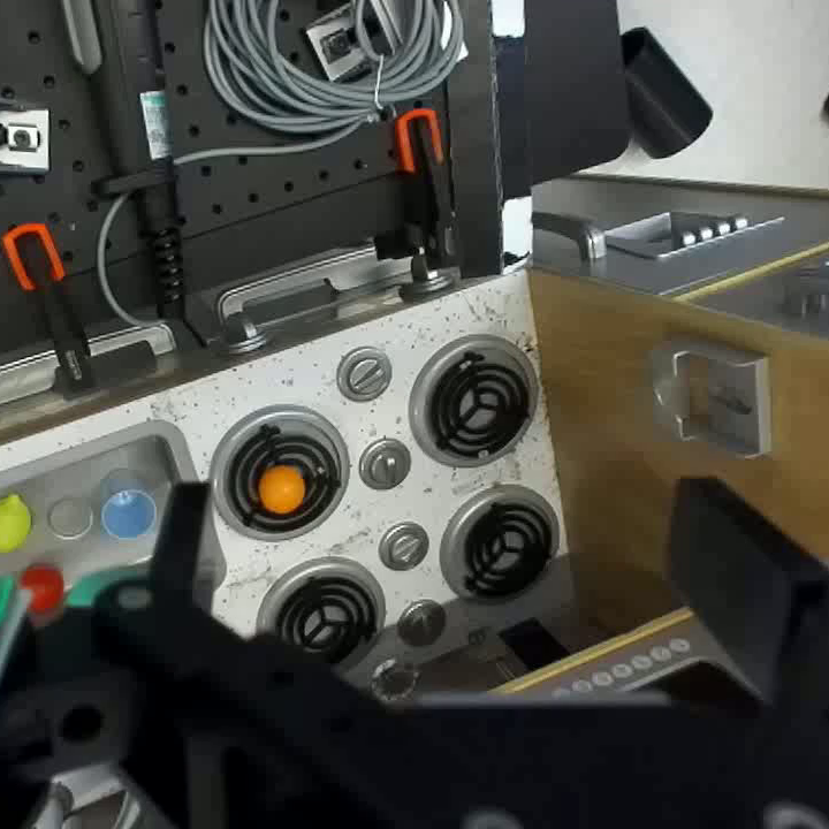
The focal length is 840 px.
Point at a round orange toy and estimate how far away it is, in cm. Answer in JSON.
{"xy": [280, 487], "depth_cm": 78.6}
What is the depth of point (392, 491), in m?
0.834
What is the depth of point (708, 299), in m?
0.619
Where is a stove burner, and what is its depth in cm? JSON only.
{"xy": [326, 614], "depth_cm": 85.5}
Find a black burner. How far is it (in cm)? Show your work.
Location: (479, 395)
Edge pixels: (456, 456), (497, 364)
Span in pixels = sqrt((497 - 456)^2 + (456 - 364)^2) = 101 px
Physical span: about 9.8 cm
Distance from the camera = focal length * physical span / span in pixels = 840 * 9.8 / 101 = 81.5 cm
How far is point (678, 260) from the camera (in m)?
0.709
